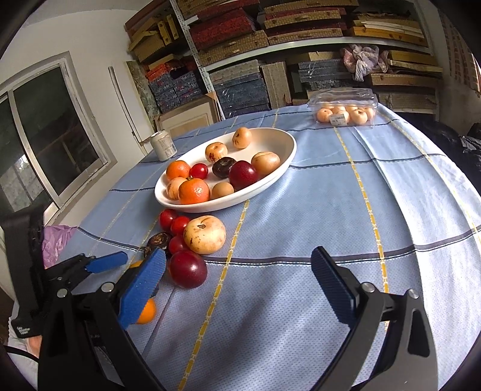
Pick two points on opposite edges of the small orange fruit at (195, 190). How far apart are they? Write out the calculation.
Actual size ~ 4.3 cm
Opposite edges: (178, 193), (209, 188)
Size in pixels = sqrt((209 - 178)**2 + (193 - 188)**2) = 31 px
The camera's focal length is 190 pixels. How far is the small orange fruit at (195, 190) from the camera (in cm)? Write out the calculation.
Distance = focal length * actual size / size in pixels = 190 * 4.3 / 31 = 26.4 cm
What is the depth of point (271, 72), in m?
1.101
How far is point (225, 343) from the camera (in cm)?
12.0
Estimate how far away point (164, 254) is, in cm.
11.0
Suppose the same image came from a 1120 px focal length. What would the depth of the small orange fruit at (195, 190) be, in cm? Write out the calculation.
Distance = focal length * actual size / size in pixels = 1120 * 4.3 / 31 = 155.4 cm
